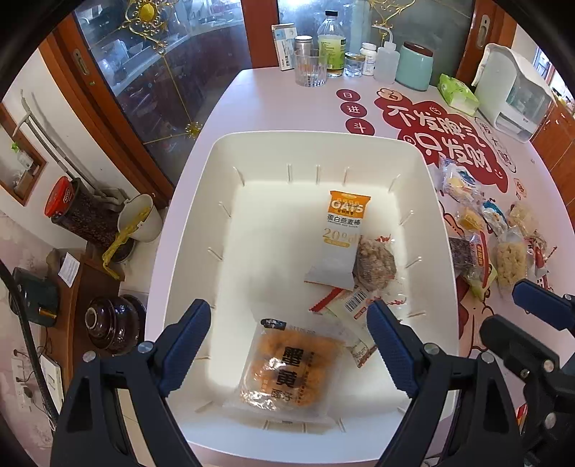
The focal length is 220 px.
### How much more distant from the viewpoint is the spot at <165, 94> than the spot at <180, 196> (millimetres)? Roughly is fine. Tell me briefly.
287 mm more distance.

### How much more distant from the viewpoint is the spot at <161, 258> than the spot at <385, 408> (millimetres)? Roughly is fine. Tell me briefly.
94 mm more distance.

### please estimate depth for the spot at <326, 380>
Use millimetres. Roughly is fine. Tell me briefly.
Depth: 163 mm.

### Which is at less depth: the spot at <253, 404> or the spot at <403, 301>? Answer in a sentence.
Pretty sure it's the spot at <253, 404>.

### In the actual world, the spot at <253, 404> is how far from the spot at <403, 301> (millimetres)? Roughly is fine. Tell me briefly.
Roughly 189 mm.

